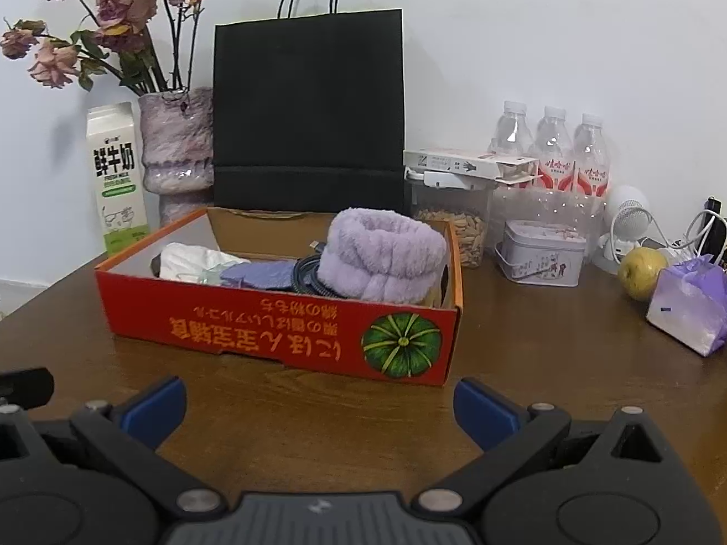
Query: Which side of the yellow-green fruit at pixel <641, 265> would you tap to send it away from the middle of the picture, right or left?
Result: left
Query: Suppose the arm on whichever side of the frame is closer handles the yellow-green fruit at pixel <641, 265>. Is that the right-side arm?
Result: yes
